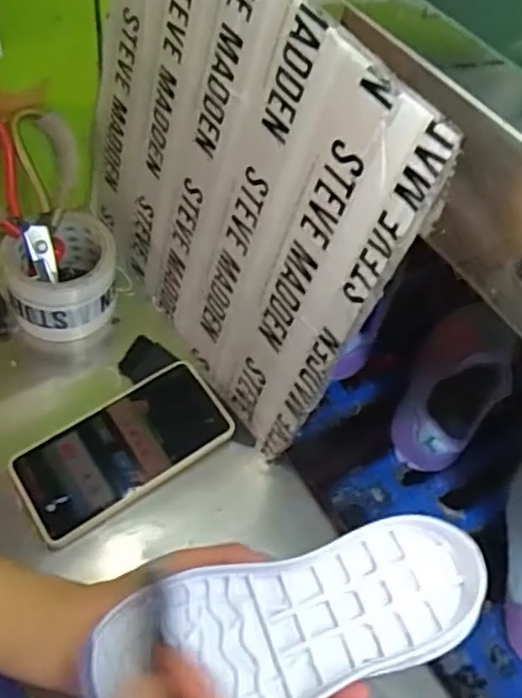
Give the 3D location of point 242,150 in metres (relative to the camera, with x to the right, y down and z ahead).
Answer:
(-0.012, -0.137, 0.444)

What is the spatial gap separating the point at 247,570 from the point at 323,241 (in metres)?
0.19

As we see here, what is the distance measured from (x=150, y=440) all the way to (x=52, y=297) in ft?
0.47

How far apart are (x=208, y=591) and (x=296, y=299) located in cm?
18.7

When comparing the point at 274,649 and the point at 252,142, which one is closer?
the point at 274,649

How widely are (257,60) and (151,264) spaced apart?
0.26m

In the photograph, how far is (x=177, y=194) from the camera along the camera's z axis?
533mm

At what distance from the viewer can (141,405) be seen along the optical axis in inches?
22.02

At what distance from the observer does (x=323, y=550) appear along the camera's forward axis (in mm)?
382

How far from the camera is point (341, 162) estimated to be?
37.0 cm

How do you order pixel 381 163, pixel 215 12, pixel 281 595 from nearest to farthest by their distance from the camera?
pixel 381 163
pixel 281 595
pixel 215 12

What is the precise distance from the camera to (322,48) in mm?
354

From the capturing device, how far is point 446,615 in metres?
0.37

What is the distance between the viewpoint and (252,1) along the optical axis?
38.6 centimetres

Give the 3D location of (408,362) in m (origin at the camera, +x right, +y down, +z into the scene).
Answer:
(0.144, 0.011, 0.665)

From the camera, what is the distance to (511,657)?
54.4 centimetres

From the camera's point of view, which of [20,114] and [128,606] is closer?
[128,606]

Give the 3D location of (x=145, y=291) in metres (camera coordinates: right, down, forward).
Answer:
(-0.114, -0.058, 0.643)

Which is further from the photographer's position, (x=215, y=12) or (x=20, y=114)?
(x=20, y=114)

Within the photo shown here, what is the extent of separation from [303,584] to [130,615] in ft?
0.31

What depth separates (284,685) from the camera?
14.12 inches

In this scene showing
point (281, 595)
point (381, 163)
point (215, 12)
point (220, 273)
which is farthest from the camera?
point (220, 273)

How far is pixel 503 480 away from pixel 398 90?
404 millimetres
